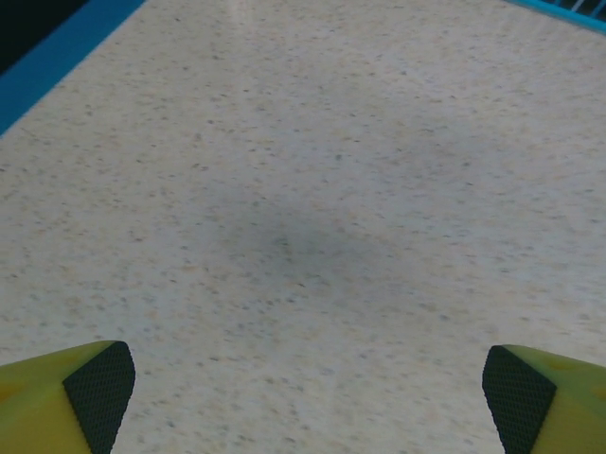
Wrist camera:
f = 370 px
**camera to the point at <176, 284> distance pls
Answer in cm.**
22.6 centimetres.

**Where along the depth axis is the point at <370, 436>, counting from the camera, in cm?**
19.7 centimetres.

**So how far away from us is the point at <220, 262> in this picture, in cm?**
23.4 centimetres.

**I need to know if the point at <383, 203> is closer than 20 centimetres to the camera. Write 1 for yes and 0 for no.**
0

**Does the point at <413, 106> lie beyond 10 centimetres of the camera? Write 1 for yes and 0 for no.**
1

